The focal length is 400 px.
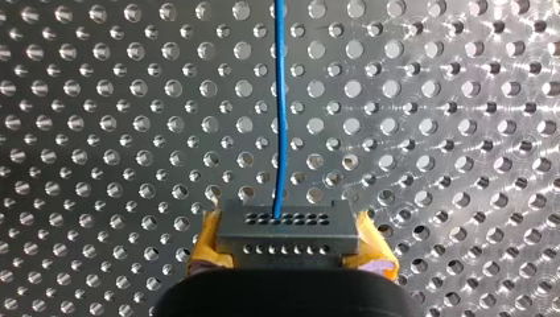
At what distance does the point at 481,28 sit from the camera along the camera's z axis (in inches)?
7.98

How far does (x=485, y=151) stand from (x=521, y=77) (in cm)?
4.1

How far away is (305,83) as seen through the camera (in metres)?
0.217

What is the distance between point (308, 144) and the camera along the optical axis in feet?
0.733

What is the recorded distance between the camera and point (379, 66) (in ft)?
0.695

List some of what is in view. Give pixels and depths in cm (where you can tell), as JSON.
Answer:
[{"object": "connector", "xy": [288, 229], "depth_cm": 11.6}, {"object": "cable", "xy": [280, 105]}]

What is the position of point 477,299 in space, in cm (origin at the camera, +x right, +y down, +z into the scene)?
(11.4, 7.5, 23.3)

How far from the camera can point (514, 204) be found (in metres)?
0.219

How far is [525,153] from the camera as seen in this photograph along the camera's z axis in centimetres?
21.3

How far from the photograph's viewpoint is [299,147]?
226 millimetres

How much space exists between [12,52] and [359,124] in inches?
7.98

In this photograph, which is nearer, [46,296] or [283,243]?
[283,243]

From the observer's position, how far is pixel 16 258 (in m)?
0.258

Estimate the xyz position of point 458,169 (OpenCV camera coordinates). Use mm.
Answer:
(97, 0, 219)

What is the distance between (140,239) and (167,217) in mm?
23

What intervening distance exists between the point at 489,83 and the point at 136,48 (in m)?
0.191

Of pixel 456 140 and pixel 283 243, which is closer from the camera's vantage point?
pixel 283 243

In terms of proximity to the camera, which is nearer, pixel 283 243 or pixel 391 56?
pixel 283 243
